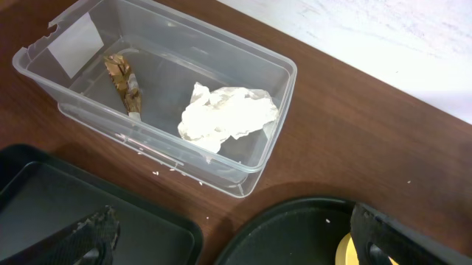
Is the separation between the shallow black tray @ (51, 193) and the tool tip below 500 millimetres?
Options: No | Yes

Yes

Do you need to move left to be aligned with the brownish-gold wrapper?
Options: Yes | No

Yes

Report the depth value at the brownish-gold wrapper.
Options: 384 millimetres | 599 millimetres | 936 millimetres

384 millimetres

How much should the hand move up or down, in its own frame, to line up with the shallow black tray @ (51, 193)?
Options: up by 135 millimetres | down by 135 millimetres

down by 135 millimetres

